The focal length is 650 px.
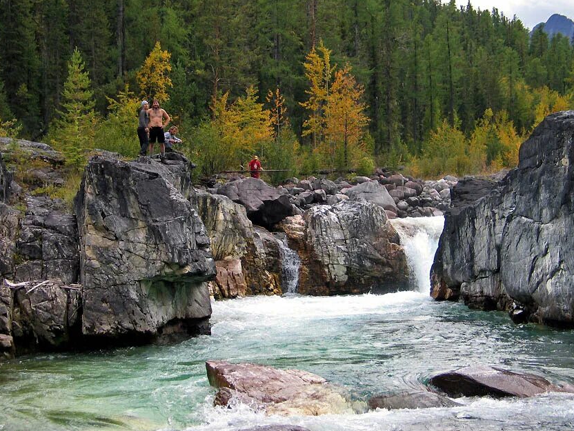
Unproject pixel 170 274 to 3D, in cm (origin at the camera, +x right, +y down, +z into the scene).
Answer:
(-240, 120, 1331)

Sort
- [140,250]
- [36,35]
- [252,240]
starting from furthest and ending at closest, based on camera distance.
[36,35] > [252,240] > [140,250]

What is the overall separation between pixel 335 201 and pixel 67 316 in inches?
590

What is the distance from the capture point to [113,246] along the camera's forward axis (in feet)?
42.6

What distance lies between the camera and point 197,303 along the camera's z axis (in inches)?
553

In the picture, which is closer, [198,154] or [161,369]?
[161,369]

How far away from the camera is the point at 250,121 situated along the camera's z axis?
3540 cm

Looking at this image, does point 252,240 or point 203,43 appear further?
point 203,43

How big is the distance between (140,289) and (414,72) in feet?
160

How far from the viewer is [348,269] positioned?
2186 cm

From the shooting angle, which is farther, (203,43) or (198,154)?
(203,43)

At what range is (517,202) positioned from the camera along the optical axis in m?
15.9

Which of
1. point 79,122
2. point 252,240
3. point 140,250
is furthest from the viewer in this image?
point 79,122

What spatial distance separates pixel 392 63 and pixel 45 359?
45.6 m

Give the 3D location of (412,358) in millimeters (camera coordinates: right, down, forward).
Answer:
(2238, 2565, 11577)

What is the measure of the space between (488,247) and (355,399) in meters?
9.25

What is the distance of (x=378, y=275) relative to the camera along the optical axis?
22169 millimetres

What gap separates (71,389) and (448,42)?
184 feet

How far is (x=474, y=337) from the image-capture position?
13.6 metres

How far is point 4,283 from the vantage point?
12.2 meters

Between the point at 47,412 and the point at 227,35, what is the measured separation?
36.0m

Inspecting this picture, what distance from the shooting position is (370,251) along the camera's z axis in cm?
2217

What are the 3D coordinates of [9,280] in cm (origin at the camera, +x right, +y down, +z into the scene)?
(-529, 124, 1236)
